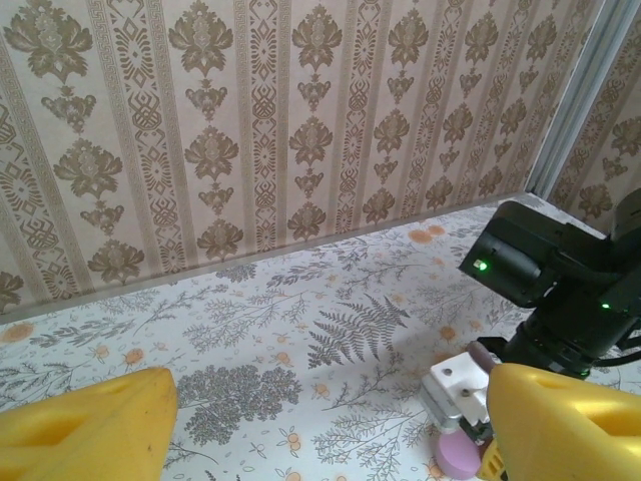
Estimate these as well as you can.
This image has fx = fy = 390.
Input: How far away from the viewer does the spot at pixel <252, 207> sit?
[A] 143 mm
[B] 579 mm
[C] 288 mm
Output: B
Input: Is the spot at pixel <469, 297> nearer to the point the photo was taken from than the spot at pixel <290, 448>?
[A] Yes
[B] No
Output: B
Input: Is the spot at pixel <171, 253> less than 280 mm away from where the picture was taken?
[A] Yes
[B] No
Output: B
Input: Between the spot at pixel <469, 297> and the spot at pixel <595, 344>, how far is it?
[A] 137 mm
[B] 275 mm
Output: B
